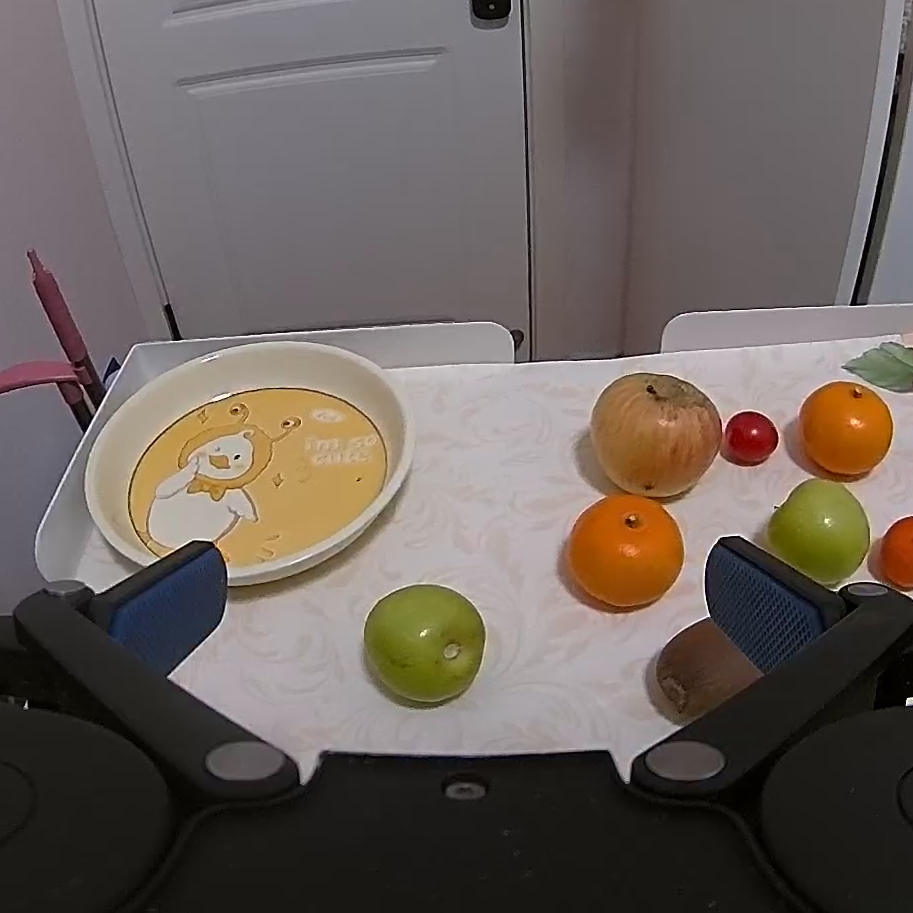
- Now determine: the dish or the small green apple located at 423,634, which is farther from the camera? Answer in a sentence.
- I'd go with the dish.
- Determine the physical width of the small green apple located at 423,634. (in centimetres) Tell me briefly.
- About 5.3 cm across.
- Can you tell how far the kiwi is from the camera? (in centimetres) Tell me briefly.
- Estimated at 29.3 cm.
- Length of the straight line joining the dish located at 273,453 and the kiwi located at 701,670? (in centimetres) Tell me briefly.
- About 28.5 cm apart.
